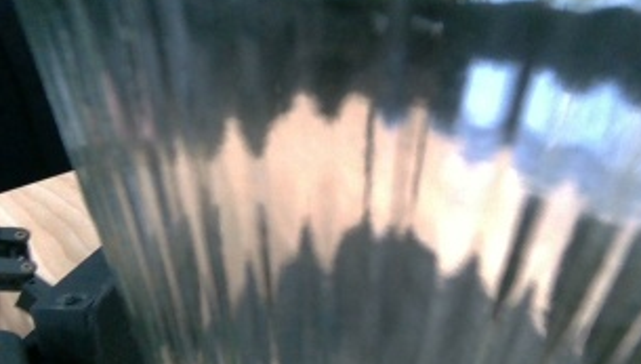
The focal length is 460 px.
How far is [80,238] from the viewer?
372 mm

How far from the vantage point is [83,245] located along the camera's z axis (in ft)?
1.201

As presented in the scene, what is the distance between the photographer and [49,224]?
388mm

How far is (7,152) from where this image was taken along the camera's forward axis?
102.4cm

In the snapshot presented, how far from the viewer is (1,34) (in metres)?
0.949

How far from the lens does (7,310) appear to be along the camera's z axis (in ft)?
0.937

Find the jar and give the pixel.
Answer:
[442,226]

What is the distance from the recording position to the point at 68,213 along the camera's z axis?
0.399 m

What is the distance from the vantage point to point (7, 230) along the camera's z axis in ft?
0.890
